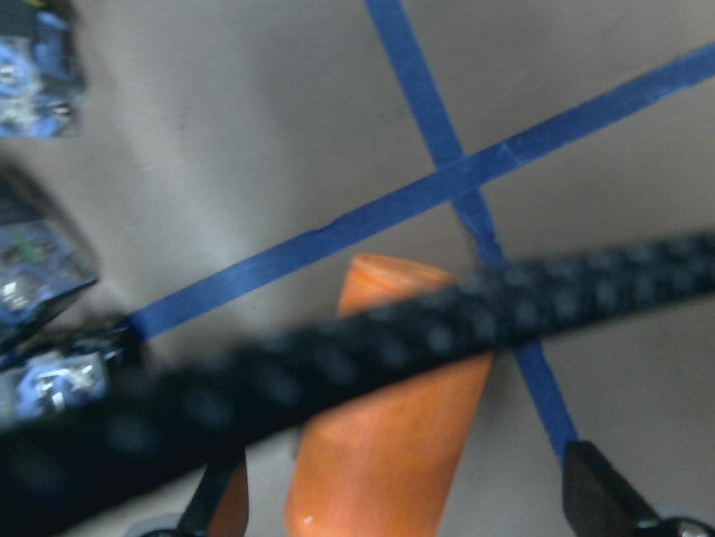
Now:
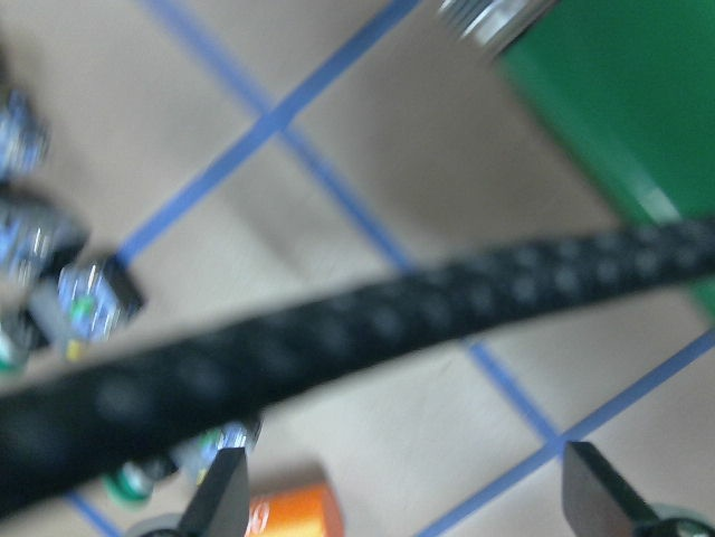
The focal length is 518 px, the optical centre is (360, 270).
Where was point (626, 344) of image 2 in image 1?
out of view
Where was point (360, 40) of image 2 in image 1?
out of view
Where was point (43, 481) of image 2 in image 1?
on the gripper
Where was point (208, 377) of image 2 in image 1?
moved
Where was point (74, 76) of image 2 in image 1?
out of view
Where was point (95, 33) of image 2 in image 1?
out of view
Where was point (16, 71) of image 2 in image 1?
out of view
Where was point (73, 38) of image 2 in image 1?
out of view
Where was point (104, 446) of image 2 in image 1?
on the gripper
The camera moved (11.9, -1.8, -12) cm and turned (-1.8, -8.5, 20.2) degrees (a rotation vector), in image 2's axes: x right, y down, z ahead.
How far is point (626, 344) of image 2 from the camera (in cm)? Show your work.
In image 1: out of view, so can't triangulate
Estimated depth ~ 28.2 cm
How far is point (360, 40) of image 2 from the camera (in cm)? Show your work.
In image 1: out of view, so can't triangulate
Estimated depth ~ 26.0 cm
